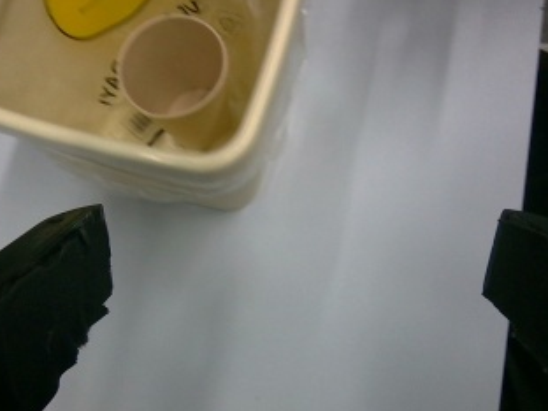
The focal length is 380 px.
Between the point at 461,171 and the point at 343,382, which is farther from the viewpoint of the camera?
the point at 461,171

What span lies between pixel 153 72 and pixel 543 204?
0.32 m

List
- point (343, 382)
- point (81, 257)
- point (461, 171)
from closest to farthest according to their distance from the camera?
1. point (81, 257)
2. point (343, 382)
3. point (461, 171)

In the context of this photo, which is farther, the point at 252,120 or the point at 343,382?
the point at 343,382

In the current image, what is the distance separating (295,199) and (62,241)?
0.26m

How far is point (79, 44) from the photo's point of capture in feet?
0.83

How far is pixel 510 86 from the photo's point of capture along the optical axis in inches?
13.12

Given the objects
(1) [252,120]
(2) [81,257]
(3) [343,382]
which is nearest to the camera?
(2) [81,257]

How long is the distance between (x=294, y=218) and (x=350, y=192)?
2.04 inches

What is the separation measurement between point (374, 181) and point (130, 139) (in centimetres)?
20.4

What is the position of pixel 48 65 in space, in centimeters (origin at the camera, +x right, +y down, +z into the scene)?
(-14.3, -8.8, 23.6)

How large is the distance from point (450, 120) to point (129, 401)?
0.35m

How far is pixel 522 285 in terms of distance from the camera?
8.1 centimetres

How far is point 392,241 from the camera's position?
0.31 metres

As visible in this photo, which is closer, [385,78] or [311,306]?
[311,306]

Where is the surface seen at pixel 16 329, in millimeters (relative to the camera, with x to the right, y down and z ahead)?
(-41, 20, 60)

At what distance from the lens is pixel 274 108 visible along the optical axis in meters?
0.20

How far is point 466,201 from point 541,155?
0.243 ft

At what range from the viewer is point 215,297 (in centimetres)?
30.6

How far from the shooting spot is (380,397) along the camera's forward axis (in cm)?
29.0

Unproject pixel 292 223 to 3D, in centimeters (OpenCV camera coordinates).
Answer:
(1.5, 1.5, 31.6)

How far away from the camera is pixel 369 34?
34.6 cm

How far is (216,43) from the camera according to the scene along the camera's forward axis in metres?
0.25
